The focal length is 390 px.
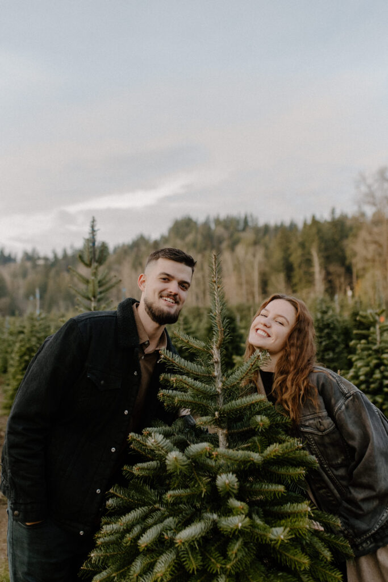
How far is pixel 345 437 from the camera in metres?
2.29

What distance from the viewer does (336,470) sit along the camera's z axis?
2.29 m

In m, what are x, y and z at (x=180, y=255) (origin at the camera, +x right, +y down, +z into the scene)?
(-0.09, -0.25, 2.69)

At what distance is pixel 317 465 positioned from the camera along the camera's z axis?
80.4 inches

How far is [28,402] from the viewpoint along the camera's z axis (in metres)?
2.32

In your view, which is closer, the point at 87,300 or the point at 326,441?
the point at 326,441

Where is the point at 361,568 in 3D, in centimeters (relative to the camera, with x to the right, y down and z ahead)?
(95, 157, 220)

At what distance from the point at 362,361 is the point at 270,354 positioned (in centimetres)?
581

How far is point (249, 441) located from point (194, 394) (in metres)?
0.38

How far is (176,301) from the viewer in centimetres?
264

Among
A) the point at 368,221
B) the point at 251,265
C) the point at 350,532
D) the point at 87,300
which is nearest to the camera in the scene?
the point at 350,532

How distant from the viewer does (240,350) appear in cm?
1372

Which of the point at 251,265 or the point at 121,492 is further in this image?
the point at 251,265

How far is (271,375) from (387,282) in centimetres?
3212

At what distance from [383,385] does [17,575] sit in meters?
7.00

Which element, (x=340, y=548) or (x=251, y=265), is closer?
(x=340, y=548)

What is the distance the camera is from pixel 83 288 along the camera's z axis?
804 cm

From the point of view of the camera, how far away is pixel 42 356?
2422 millimetres

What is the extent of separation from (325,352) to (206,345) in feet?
35.8

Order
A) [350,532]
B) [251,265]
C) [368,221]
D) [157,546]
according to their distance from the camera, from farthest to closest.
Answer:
1. [251,265]
2. [368,221]
3. [350,532]
4. [157,546]

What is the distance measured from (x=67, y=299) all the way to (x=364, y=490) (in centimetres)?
7693

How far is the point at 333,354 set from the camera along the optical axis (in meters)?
12.3

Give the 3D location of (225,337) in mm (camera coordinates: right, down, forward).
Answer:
(179, 268, 2219)
